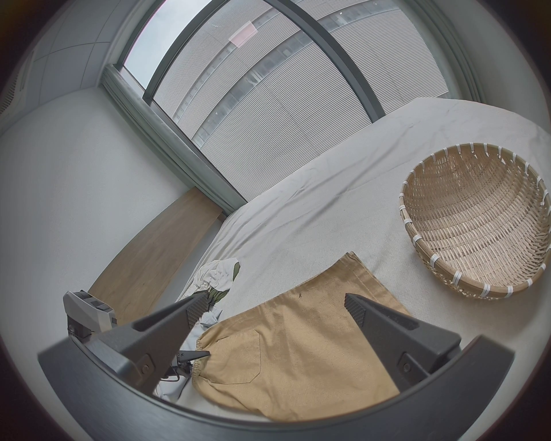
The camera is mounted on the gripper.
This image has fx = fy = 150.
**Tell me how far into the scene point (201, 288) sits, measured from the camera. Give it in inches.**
23.1 inches

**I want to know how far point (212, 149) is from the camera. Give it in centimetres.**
126.7 centimetres

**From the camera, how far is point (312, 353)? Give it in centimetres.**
18.0 centimetres

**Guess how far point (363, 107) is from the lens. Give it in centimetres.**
83.1 centimetres

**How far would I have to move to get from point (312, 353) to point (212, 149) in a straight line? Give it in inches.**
60.8 inches

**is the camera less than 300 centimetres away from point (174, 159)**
Yes

